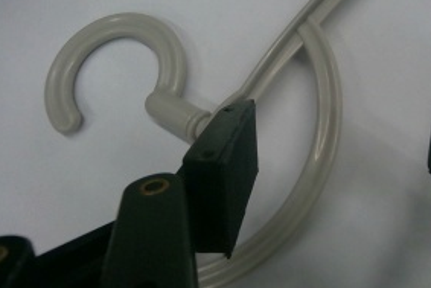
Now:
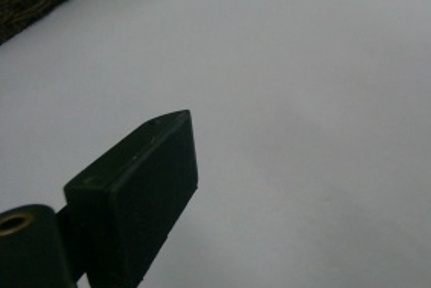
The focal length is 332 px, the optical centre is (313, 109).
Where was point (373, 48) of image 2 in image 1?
out of view
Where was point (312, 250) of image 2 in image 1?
out of view
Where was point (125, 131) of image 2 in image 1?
hidden
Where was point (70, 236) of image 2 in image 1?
on the gripper
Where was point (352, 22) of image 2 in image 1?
out of view
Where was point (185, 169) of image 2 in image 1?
on the gripper
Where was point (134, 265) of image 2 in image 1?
on the gripper
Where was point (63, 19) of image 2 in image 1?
out of view
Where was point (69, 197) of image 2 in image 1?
on the gripper
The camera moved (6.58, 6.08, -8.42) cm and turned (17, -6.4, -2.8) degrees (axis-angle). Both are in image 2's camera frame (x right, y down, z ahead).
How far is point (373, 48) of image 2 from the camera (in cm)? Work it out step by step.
Match in image 1: out of view, so can't triangulate
Depth: about 22.1 cm
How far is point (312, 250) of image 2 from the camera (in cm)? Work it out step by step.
Match in image 1: out of view, so can't triangulate
Depth: about 16.3 cm
